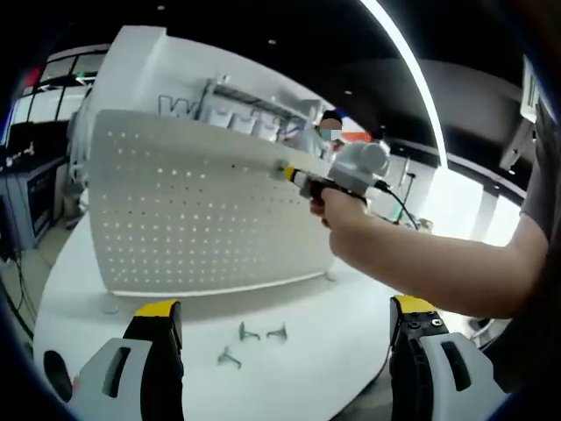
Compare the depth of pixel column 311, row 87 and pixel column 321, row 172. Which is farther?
pixel column 311, row 87
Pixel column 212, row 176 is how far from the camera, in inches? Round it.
12 inches
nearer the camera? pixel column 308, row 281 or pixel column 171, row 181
pixel column 171, row 181
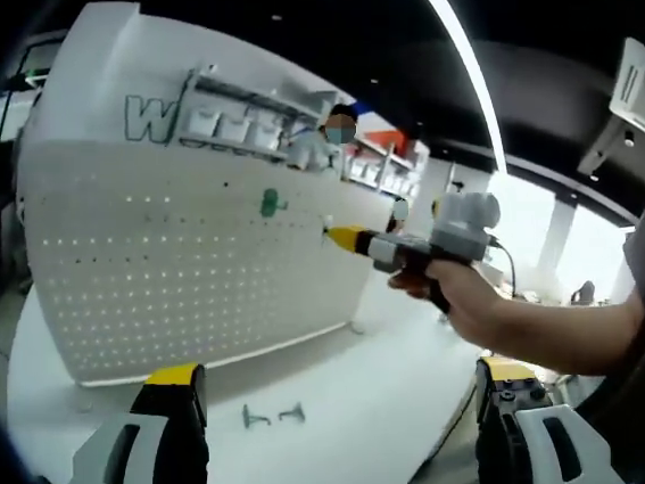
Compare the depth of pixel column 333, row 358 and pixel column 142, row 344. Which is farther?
pixel column 333, row 358
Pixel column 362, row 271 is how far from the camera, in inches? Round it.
24 inches
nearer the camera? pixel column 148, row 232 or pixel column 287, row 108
pixel column 148, row 232
